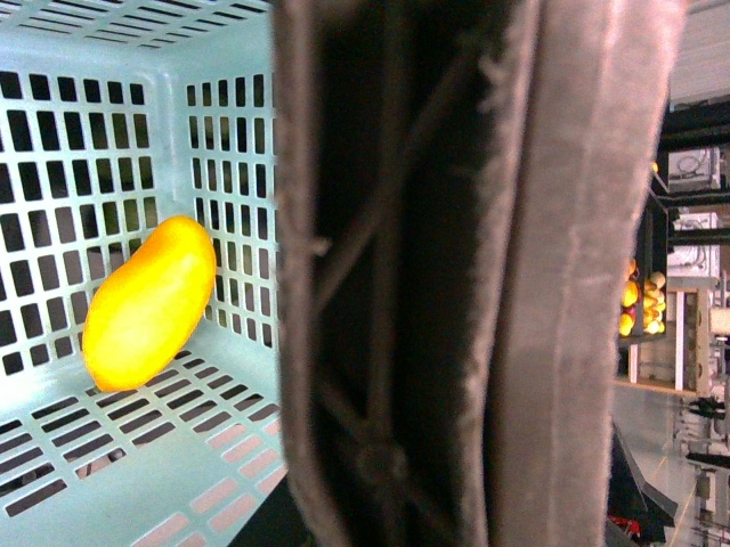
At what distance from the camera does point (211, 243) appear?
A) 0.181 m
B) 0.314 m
B
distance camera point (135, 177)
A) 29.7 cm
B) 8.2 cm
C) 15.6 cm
A
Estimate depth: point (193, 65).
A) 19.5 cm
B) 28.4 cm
B
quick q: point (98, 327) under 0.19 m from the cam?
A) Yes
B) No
B
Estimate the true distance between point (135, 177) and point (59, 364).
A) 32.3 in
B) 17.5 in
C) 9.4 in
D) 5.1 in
D
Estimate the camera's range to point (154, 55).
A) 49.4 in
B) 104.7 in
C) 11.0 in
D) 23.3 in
C
